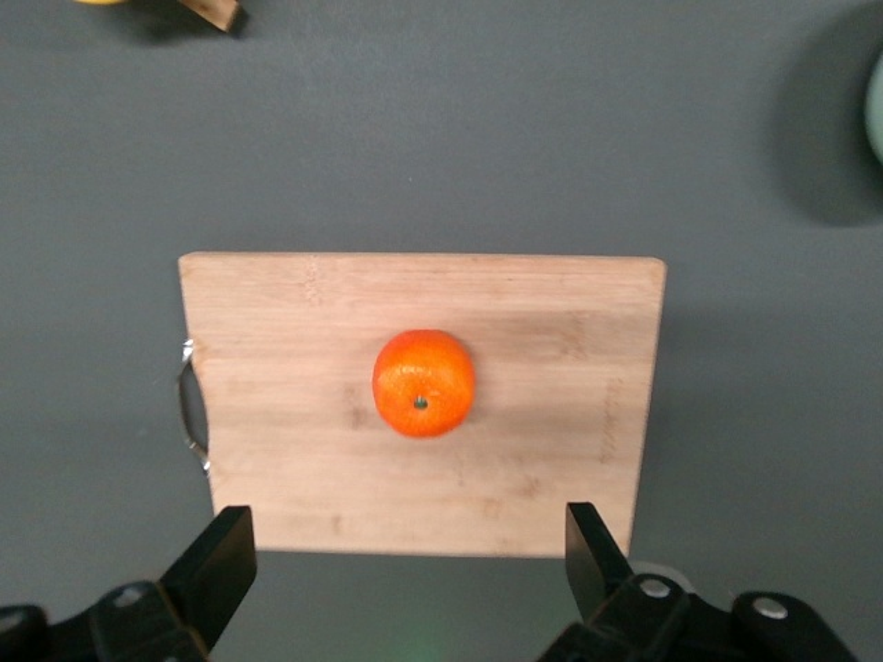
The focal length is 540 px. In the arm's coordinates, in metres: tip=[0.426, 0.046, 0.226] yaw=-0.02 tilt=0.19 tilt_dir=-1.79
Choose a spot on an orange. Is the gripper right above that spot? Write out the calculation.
Orange: at (424, 373)
Where the gripper would land: (438, 362)
Gap right in the picture ≈ -0.008 m
Gap up in the picture ≈ -0.005 m
Picture right, in the arm's axes = (cos(yaw), sin(yaw)) = (cos(-0.02), sin(-0.02)) = (1.000, -0.020)
Picture up, in the arm's axes = (-sin(yaw), cos(yaw)) = (0.020, 1.000)
Move = gap right × picture right + gap up × picture up = -0.008 × (1.000, -0.020) + (-0.005) × (0.020, 1.000) = (-0.008, -0.005) m
New position = tip + move = (0.426, 0.046) + (-0.008, -0.005) = (0.418, 0.041) m
Distance to move = √((-0.008)² + (-0.005)²) = 0.009 m
Lined up (within 0.02 m)? 0.009 < 0.02, so yes
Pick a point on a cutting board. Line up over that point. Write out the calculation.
Cutting board: at (290, 330)
Where the gripper would land: (438, 362)
Gap right in the picture ≈ -0.107 m
Gap up in the picture ≈ 0.009 m
Picture right, in the arm's axes = (cos(yaw), sin(yaw)) = (cos(-0.02), sin(-0.02)) = (1.000, -0.020)
Picture up, in the arm's axes = (-sin(yaw), cos(yaw)) = (0.020, 1.000)
Move = gap right × picture right + gap up × picture up = -0.107 × (1.000, -0.020) + 0.009 × (0.020, 1.000) = (-0.107, 0.011) m
New position = tip + move = (0.426, 0.046) + (-0.107, 0.011) = (0.319, 0.057) m
Distance to move = √((-0.107)² + 0.011²) = 0.108 m
Lined up before the move (within 0.02 m)? 0.108 ≥ 0.02, so no
